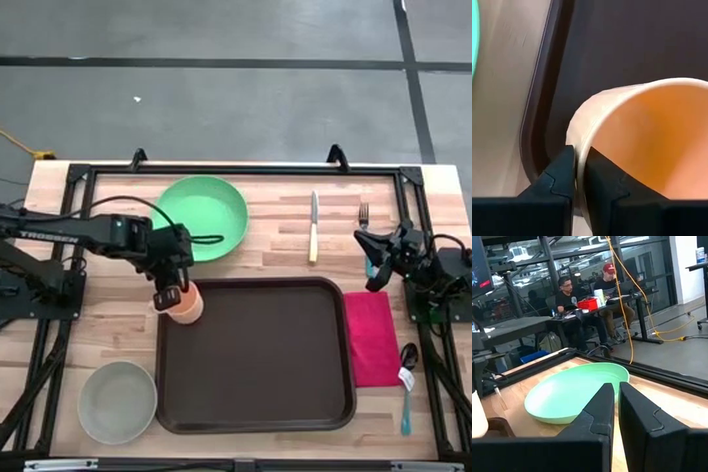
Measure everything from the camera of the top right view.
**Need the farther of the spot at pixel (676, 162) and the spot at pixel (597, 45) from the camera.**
The spot at pixel (597, 45) sits farther back.

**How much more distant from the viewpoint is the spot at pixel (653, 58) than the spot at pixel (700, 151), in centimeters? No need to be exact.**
I'd say 9cm.

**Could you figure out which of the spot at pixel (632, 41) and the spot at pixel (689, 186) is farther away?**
The spot at pixel (632, 41) is the farther one.

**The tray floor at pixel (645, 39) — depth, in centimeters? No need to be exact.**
Roughly 22cm from the viewpoint.

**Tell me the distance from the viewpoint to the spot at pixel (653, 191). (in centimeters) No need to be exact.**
7cm from the camera.

